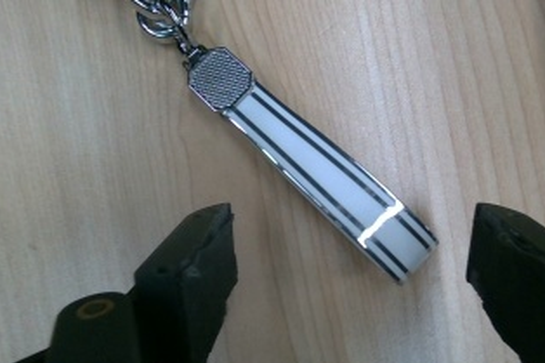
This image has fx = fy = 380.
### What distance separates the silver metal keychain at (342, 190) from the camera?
11.0 cm

